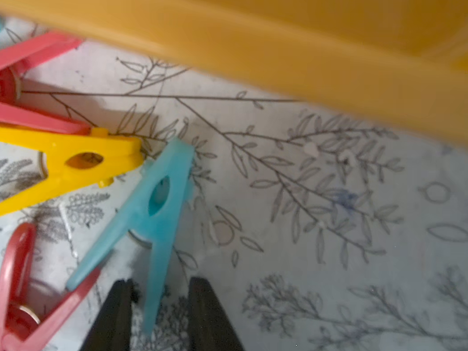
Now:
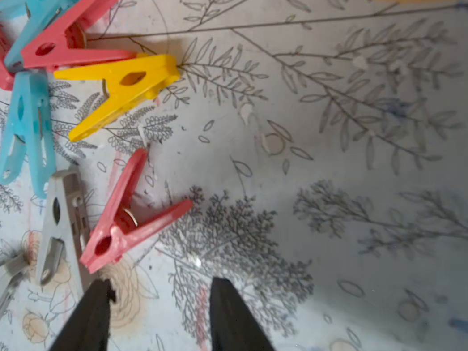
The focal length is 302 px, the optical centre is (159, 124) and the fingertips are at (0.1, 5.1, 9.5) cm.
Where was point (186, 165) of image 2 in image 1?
[119, 255]
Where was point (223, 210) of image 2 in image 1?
[164, 309]
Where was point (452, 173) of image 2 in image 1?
[395, 268]
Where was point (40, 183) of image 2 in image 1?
out of view
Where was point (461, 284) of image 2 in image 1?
out of view
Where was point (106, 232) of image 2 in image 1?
[1, 346]
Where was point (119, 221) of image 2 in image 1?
[15, 325]
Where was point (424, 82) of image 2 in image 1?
[370, 174]
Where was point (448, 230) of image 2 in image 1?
[391, 326]
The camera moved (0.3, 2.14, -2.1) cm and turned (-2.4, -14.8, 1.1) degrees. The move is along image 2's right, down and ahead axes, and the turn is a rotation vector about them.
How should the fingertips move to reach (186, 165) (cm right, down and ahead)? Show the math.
Match in image 1: (119, 255)
Lens distortion: small
Without the rotation = (119, 255) rotated by (2.4, 14.8, -1.1) degrees = (200, 240)
Shift in y = 240 - 165 = 75 px
Pixels from centre = 240 - 124 = 116 px
Depth = (focal length × move down - pixels from centre × move ahead) / shift = (302 × 2.14 - 116 × (-2.1)) / 75 = (646.28 - (-243.6)) / 75 = 889.88 / 75 = 11.9 cm
Right of the camera = (x - centre x) × depth / focal length = (186 - 159) × 11.9 / 302 = 1.1 cm
Down from the camera = (y - centre y) × depth / focal length = (165 - 124) × 11.9 / 302 = 1.6 cm
From the fingertips = (right, down, depth) - fingertips = (1.1, 1.6, 11.9) - (0.1, 5.1, 9.5) = (1.0, -3.5, 2.4) cm
Would the fingertips close on that exact spot? no
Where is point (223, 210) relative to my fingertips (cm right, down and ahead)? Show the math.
Match in image 1: (164, 309)
Lens distortion: small
Without the rotation = (164, 309) rotated by (2.4, 14.8, -1.1) degrees = (247, 298)
Shift in y = 298 - 210 = 88 px
Pixels from centre = 298 - 124 = 174 px
Depth = (focal length × move down - pixels from centre × move ahead) / shift = (302 × 2.14 - 174 × (-2.1)) / 88 = (646.28 - (-365.4)) / 88 = 1011.68 / 88 = 11.5 cm
Right of the camera ≈ 2.5 cm
Down from the camera ≈ 3.1 cm
From the fingertips = (right, down, depth) - fingertips = (2.5, 3.1, 11.5) - (0.1, 5.1, 9.5) = (2.4, -2.0, 2.0) cm
Would the fingertips close on that exact spot? no
